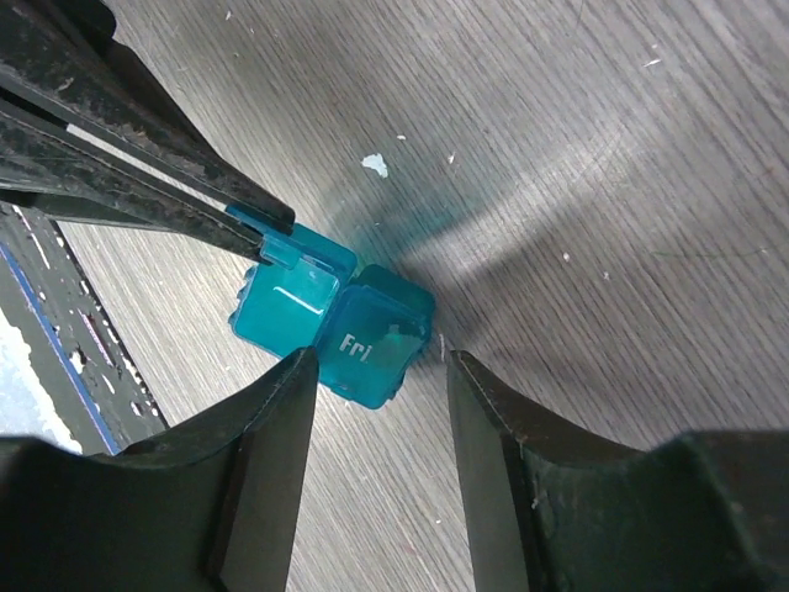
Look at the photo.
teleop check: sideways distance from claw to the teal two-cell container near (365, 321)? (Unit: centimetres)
0.4cm to the left
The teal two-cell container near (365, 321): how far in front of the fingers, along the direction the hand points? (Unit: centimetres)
about 0.6cm
